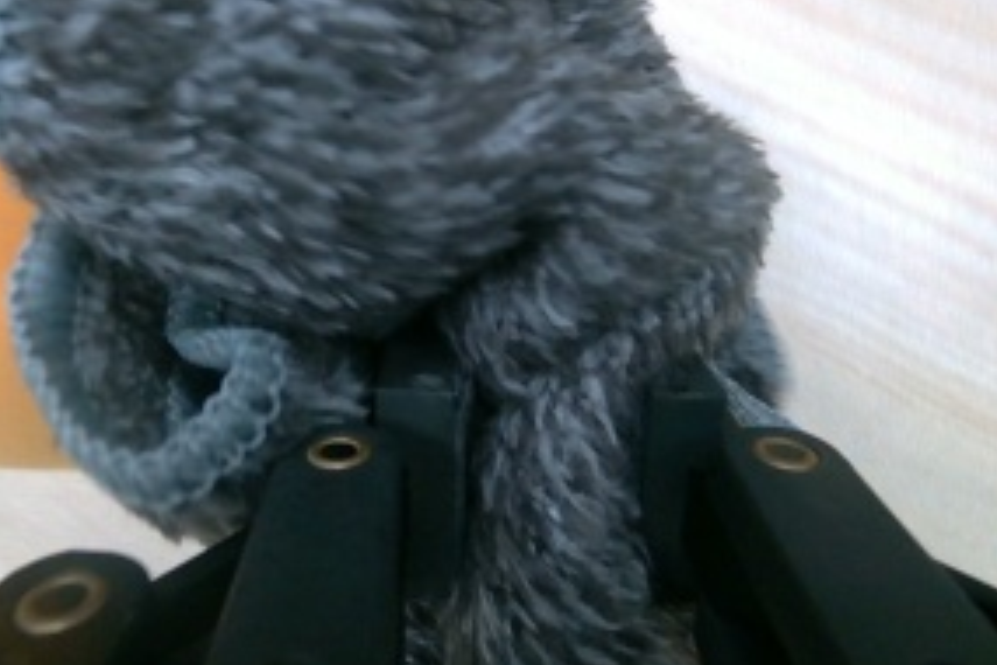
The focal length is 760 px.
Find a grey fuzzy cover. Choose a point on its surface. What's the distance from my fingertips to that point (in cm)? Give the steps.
Where the fingertips would meet: pixel (513, 327), depth ≈ 11.2 cm
Grey fuzzy cover: pixel (379, 110), depth ≈ 7.3 cm
Forward = object depth − fingertip depth = 7.3 − 11.2 = -3.9 cm
Right of the fingertips ≈ -1.6 cm
Down from the fingertips ≈ -2.3 cm
Distance = √(forward² + right² + down²) = √((-3.9)² + (-1.6)² + (-2.3)²) = 4.8 cm
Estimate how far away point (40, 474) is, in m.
0.146
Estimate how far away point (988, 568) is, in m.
0.137
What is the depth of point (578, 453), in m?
0.078
